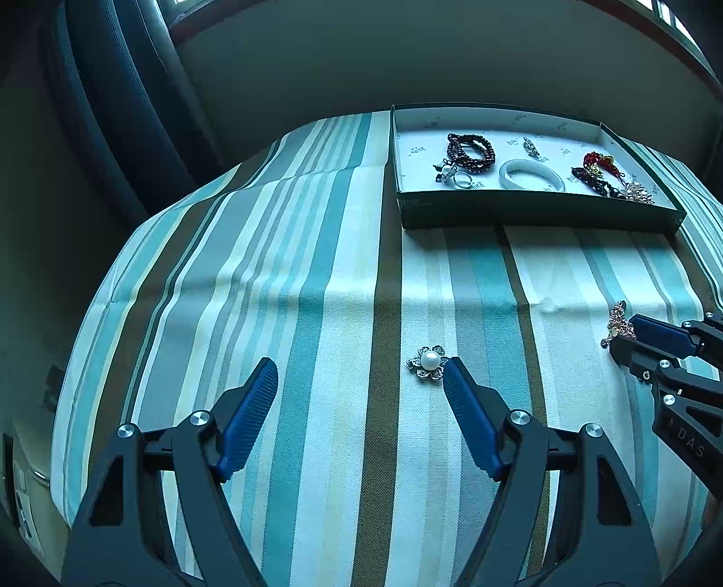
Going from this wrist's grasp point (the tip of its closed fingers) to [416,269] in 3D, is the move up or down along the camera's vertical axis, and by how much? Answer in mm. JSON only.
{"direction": "up", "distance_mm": 50}

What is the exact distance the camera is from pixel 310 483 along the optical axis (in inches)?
4.54

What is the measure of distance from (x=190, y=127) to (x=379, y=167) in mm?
614

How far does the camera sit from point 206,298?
20.2 centimetres

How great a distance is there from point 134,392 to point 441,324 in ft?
0.80

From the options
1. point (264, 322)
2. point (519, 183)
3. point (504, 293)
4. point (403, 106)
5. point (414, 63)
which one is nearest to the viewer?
point (504, 293)

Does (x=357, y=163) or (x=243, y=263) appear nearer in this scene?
(x=243, y=263)

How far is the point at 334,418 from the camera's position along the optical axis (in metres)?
0.14

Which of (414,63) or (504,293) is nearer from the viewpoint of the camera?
(504,293)

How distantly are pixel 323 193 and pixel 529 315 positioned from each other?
0.21 meters

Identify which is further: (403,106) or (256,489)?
(403,106)

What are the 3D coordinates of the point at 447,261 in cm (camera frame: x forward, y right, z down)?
(18.1, 5.8, -2.1)

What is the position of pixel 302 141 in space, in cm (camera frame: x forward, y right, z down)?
(39.1, -9.4, -24.3)

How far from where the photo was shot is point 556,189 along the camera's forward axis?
0.20 m

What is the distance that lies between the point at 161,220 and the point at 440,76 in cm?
65.8

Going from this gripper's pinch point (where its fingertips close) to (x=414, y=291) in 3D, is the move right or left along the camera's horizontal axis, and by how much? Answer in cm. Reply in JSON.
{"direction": "right", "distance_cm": 3.3}

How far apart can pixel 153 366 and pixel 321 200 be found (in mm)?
211

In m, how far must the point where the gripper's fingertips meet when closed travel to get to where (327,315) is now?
0.05

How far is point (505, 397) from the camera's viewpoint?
12.3cm

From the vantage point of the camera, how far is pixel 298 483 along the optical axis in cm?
11.6

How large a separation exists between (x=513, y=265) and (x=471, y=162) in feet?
0.40

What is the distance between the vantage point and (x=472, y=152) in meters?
0.26

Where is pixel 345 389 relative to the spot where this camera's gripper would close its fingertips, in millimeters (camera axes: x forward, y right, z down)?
(13, -9, 18)

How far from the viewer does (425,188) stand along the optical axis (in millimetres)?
229

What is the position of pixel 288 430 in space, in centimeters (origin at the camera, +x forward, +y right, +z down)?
(13.4, -4.0, 7.5)

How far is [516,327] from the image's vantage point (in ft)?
0.47

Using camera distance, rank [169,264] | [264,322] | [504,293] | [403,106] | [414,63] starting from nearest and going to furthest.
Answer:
[504,293]
[264,322]
[169,264]
[403,106]
[414,63]
